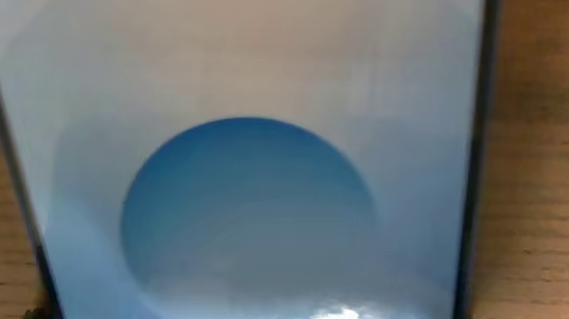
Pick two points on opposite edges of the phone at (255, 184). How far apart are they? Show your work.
Real span ≈ 8.1 cm
Endpoints: (16, 184), (475, 184)
Apparent span = 475 - 16 = 459 px
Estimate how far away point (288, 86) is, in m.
0.071
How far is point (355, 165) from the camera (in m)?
0.075
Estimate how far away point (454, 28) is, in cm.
6.9
